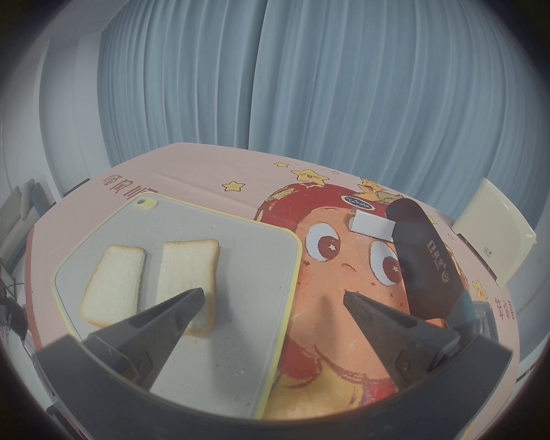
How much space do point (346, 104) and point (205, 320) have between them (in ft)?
3.00

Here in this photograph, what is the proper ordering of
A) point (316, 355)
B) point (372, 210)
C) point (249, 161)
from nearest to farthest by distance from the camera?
point (316, 355) → point (372, 210) → point (249, 161)

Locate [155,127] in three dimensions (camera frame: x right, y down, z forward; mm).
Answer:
(-1146, -891, 1038)

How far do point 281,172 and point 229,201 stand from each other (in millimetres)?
149

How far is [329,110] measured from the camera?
623mm

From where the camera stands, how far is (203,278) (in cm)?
10.7

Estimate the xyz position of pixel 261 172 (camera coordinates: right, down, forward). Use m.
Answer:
(-0.029, -0.098, 0.293)

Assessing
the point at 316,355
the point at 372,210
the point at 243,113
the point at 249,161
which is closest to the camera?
the point at 316,355

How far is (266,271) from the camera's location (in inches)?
4.81

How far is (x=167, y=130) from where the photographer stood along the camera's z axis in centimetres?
101.9

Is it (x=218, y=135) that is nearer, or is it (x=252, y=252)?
(x=252, y=252)

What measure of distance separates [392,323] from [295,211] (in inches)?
6.47

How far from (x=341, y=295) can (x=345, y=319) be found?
21mm

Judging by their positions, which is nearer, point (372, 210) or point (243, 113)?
point (372, 210)

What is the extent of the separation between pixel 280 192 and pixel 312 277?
5.82 inches

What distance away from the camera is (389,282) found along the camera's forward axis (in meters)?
0.12

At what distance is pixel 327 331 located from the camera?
90mm

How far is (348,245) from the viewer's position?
0.527 ft

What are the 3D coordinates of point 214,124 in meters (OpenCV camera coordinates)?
(-0.411, -0.653, 0.862)

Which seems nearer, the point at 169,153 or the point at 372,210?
the point at 372,210

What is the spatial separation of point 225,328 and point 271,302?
37mm

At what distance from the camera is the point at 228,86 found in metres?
0.69

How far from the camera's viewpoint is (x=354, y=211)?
0.22 meters
